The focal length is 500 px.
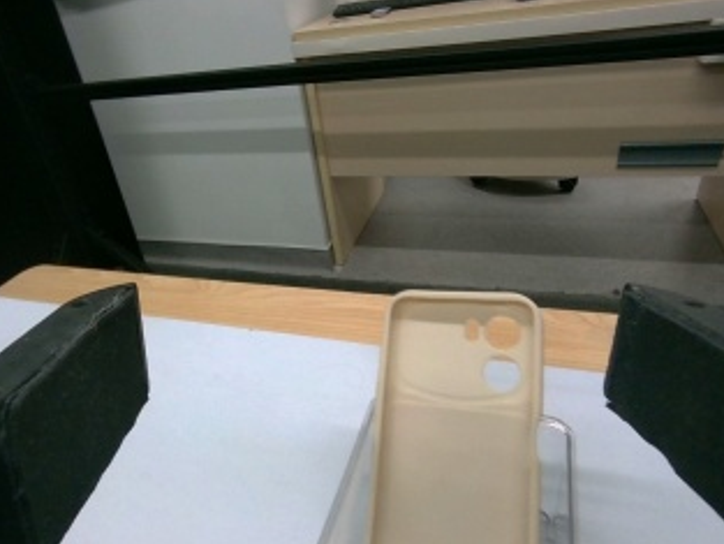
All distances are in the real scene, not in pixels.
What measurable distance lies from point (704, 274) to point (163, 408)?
1.559m

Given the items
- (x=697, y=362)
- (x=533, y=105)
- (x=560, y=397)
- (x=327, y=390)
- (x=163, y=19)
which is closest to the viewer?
(x=697, y=362)

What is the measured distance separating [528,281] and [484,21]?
74.2 cm

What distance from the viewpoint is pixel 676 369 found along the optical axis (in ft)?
0.262

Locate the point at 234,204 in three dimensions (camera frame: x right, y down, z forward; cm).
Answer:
(-43.0, -22.6, 166.4)

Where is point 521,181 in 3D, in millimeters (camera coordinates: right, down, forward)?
(647, -369, 2092)

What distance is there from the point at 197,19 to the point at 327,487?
1.362 meters

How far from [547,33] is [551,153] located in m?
0.308

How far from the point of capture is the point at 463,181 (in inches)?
85.16

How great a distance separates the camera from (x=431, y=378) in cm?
26.8

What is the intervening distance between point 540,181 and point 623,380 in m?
2.120

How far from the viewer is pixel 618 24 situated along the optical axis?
41.52 inches

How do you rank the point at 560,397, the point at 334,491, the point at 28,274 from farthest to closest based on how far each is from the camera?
the point at 28,274, the point at 560,397, the point at 334,491

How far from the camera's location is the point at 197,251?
183.6 centimetres

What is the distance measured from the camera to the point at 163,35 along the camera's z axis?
137.0 cm

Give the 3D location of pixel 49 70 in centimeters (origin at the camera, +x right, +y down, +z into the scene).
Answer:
(-84.2, -54.3, 128.9)

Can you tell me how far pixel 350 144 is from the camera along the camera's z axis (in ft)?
4.771

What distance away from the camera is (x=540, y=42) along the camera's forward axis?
920 millimetres

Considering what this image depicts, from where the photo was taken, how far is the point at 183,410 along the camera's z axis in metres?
0.377

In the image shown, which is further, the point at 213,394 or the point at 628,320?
the point at 213,394

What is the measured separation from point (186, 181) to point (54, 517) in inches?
67.81

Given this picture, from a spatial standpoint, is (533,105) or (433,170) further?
(433,170)
